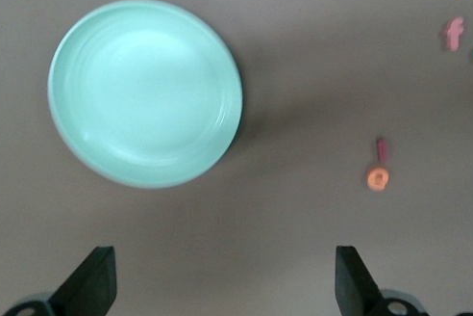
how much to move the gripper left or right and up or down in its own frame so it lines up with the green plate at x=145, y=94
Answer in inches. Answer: It's 4.1 inches to the left and 2.4 inches up.
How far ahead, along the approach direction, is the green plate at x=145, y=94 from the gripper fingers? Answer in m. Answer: It's 0.244 metres.
